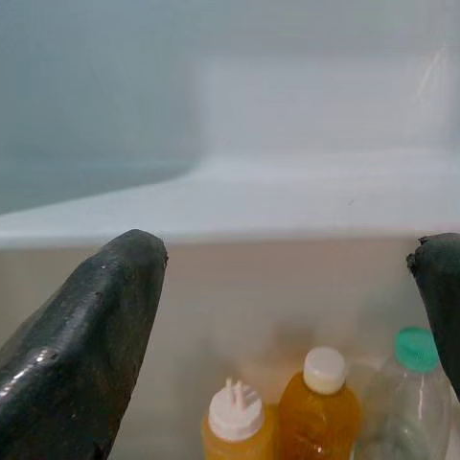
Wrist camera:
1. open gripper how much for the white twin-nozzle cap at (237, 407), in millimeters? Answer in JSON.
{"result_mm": 37}
